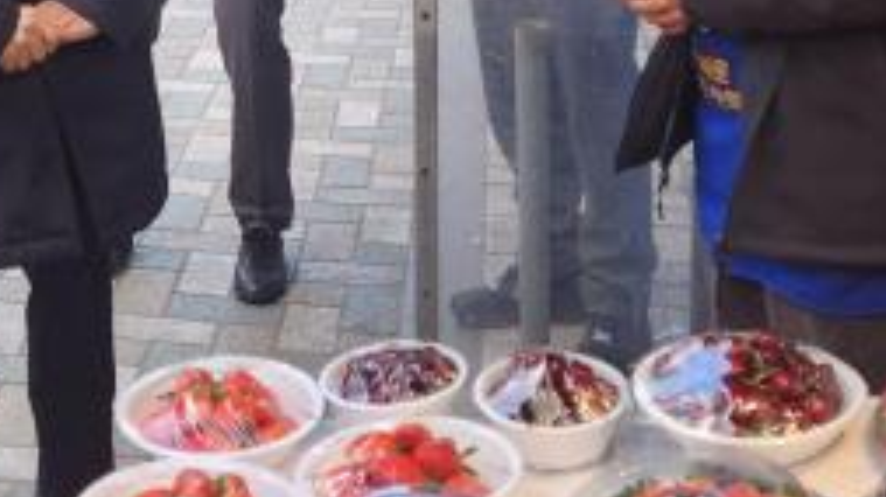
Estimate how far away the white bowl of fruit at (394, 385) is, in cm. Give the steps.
Edges: (319, 388), (467, 369)
Actual size ≈ 22.5 cm
Apparent size = √((467 − 319)² + (388 − 369)²) = 149 px
Focal length ≈ 1740 px
Depth = focal length × actual size ÷ apparent size = 1740 × 22.5 ÷ 149 = 262.8 cm
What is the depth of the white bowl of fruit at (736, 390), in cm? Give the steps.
Edges: (633, 371), (863, 412)
Actual size ≈ 31.1 cm
Apparent size = √((863 − 633)² + (412 − 371)²) = 234 px
Depth = focal length × actual size ÷ apparent size = 1740 × 31.1 ÷ 234 = 231.3 cm
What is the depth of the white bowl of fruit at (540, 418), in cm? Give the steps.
Edges: (471, 399), (628, 399)
Actual size ≈ 21.7 cm
Apparent size = 628 − 471 = 157 px
Depth = focal length × actual size ÷ apparent size = 1740 × 21.7 ÷ 157 = 240.5 cm
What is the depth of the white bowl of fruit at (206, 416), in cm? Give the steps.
Edges: (115, 410), (324, 410)
Actual size ≈ 32.7 cm
Apparent size = 324 − 115 = 209 px
Depth = focal length × actual size ÷ apparent size = 1740 × 32.7 ÷ 209 = 272.2 cm
